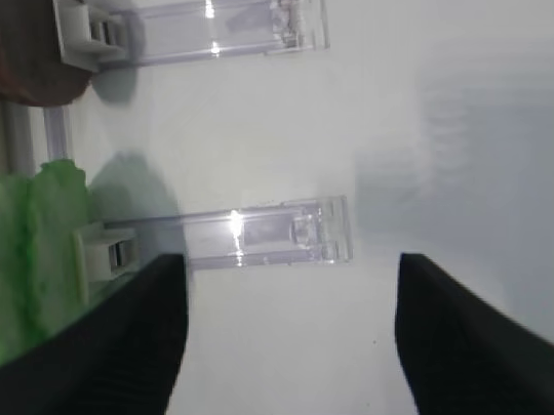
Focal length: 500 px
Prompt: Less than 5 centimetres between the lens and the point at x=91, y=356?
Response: No

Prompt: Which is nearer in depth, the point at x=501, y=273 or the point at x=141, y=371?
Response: The point at x=141, y=371 is closer.

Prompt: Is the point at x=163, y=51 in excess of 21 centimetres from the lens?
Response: Yes

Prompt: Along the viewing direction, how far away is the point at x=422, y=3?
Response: It's roughly 27.1 centimetres from the lens.

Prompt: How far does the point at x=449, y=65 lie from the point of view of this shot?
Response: 27.2 centimetres.

